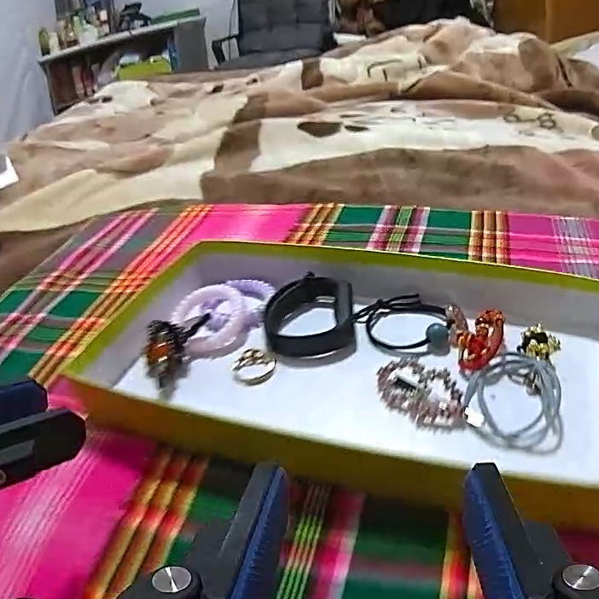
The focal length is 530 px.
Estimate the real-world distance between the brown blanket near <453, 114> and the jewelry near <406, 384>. About 77.1 cm
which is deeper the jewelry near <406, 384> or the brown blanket The brown blanket
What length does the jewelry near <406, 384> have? About 4.8 cm
